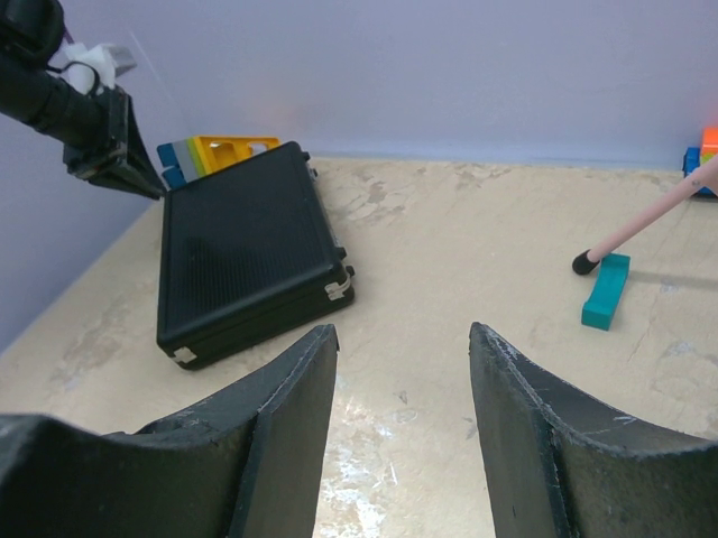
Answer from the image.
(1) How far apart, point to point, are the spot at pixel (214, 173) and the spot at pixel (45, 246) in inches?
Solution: 11.1 inches
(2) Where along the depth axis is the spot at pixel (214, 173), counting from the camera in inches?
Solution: 28.3 inches
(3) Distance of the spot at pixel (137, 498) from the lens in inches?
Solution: 1.8 inches
